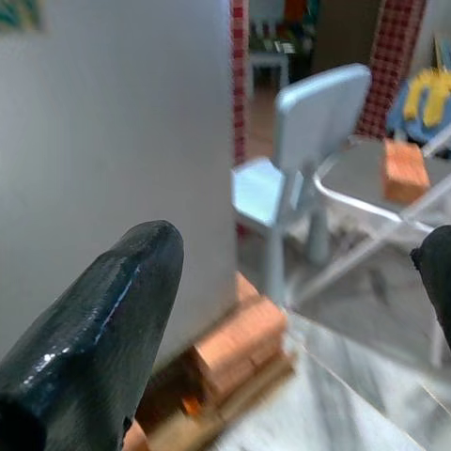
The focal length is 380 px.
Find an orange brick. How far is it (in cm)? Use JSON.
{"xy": [231, 343], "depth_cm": 78.8}
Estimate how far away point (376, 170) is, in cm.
97.9
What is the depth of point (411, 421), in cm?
86.7
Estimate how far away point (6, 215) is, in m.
0.407
